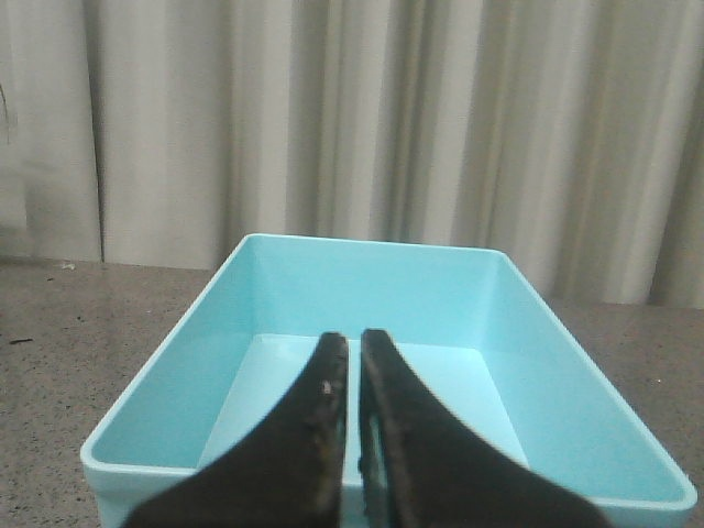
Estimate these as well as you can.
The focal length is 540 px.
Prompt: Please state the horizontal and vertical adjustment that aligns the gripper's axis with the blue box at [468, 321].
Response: right by 4.5 inches, down by 7.1 inches

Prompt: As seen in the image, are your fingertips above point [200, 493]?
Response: yes

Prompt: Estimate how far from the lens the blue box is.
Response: 20.3 inches

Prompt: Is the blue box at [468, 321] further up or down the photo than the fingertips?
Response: up

